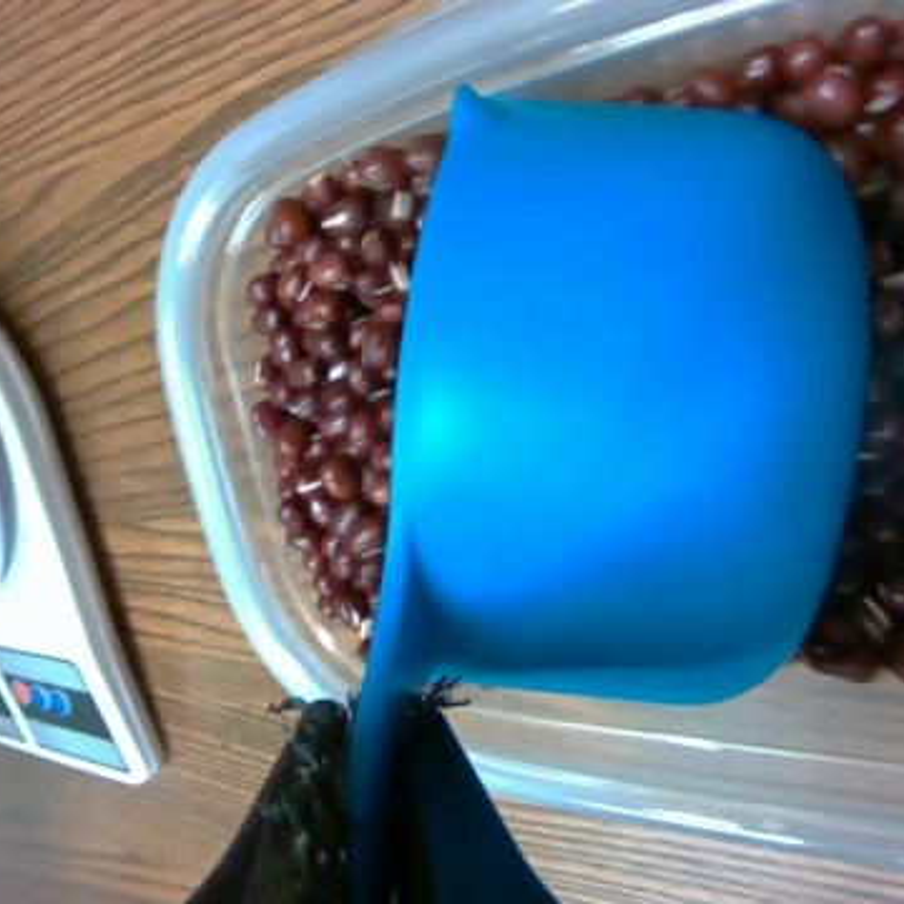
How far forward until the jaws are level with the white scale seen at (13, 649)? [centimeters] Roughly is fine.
19

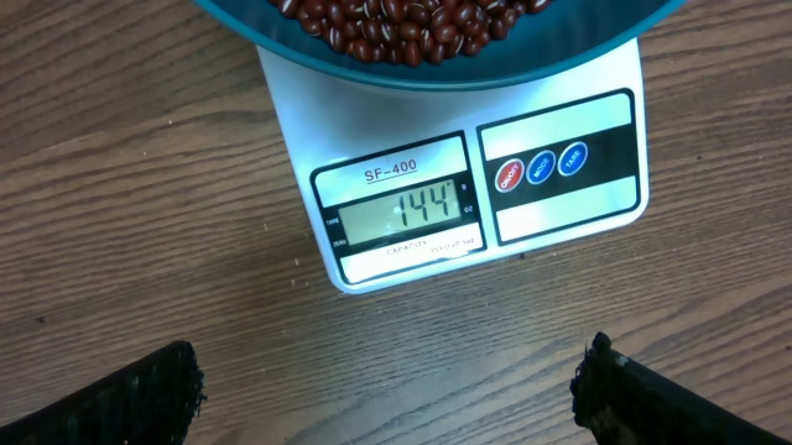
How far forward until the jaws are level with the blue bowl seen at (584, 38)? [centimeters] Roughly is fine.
4

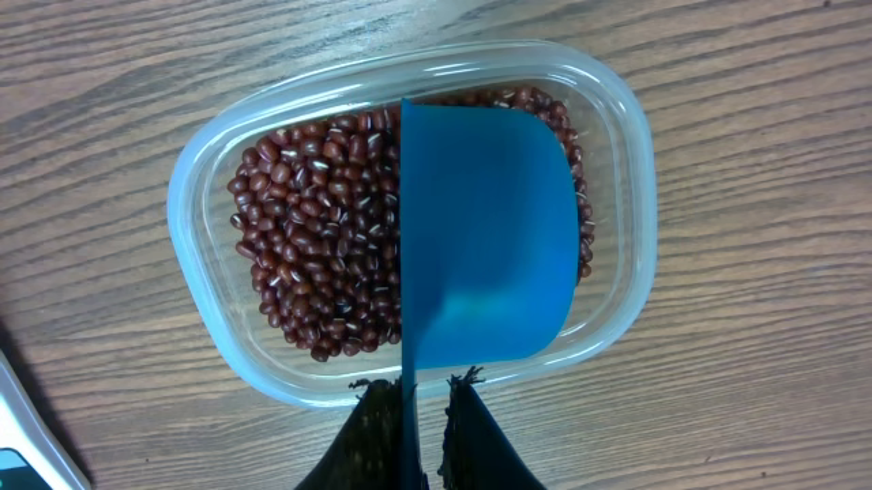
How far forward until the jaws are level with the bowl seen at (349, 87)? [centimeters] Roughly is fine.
6

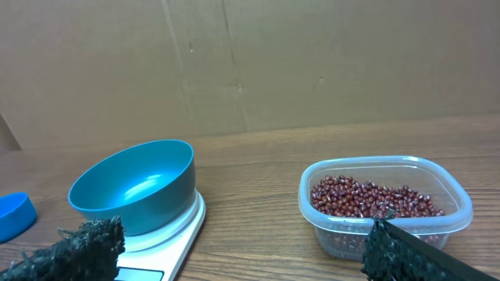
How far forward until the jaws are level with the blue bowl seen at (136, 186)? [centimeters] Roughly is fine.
27

